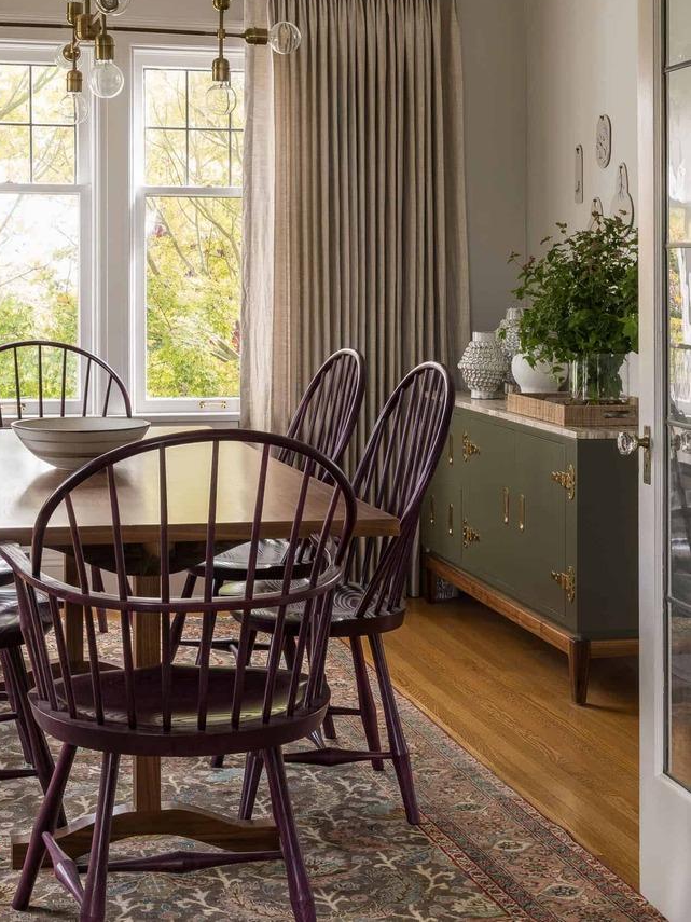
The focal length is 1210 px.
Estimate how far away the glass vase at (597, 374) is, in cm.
392.0
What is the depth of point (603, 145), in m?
4.594
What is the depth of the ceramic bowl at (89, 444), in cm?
290.0
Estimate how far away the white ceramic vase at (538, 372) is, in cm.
425.4
